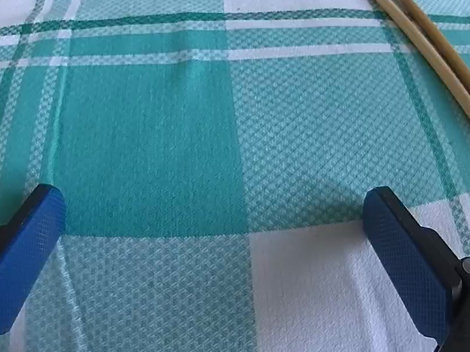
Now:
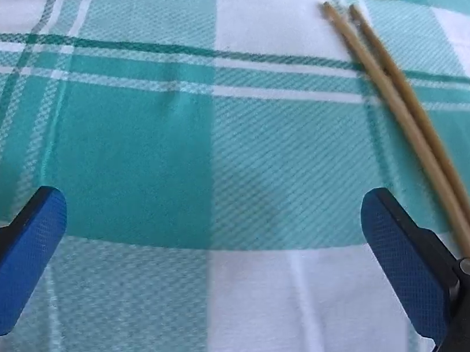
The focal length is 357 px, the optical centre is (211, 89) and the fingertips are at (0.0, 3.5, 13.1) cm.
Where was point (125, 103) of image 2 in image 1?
[133, 81]
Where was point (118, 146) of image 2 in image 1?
[130, 130]
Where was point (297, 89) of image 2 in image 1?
[319, 44]
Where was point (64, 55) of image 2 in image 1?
[62, 40]
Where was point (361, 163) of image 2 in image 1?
[401, 116]
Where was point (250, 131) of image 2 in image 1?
[276, 95]
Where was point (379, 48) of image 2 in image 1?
out of view
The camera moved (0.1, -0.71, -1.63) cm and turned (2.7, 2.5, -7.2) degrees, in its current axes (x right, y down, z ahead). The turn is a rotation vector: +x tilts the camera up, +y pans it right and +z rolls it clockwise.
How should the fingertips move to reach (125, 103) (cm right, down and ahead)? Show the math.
Same point in image 1: (133, 81)
Lens distortion: small
Without the rotation = (133, 81) rotated by (-2.7, -2.5, 7.2) degrees = (117, 87)
Shift in y = 87 - 103 = -16 px
Pixels from centre = 87 - 89 = -2 px
Depth = (focal length * move down - pixels from centre * move ahead) / shift = (357 * (-0.71) - (-2) * (-1.63)) / (-16) = (-253.47 - 3.26) / (-16) = -256.73 / (-16) = 16.0 cm
Right of the camera = (x - centre x) * depth / focal length = (125 - 211) * 16.0 / 357 = -3.9 cm
Down from the camera = (y - centre y) * depth / focal length = (103 - 89) * 16.0 / 357 = 0.6 cm
From the fingertips = (right, down, depth) - fingertips = (-3.9, 0.6, 16.0) - (0.0, 3.5, 13.1) = (-3.9, -2.9, 2.9) cm
Between the fingers? no
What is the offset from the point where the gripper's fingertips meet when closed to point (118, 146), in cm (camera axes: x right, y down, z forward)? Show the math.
Same point in image 1: (130, 130)
Lens distortion: too large to triangulate
Estimated depth ≈ 14.1 cm
Right of the camera = (x - centre x) * depth / focal length = (118 - 211) * 14.1 / 357 = -3.7 cm
Down from the camera = (y - centre y) * depth / focal length = (146 - 89) * 14.1 / 357 = 2.3 cm
From the fingertips = (right, down, depth) - fingertips = (-3.7, 2.3, 14.1) - (0.0, 3.5, 13.1) = (-3.7, -1.2, 1.0) cm
Between the fingers? maybe
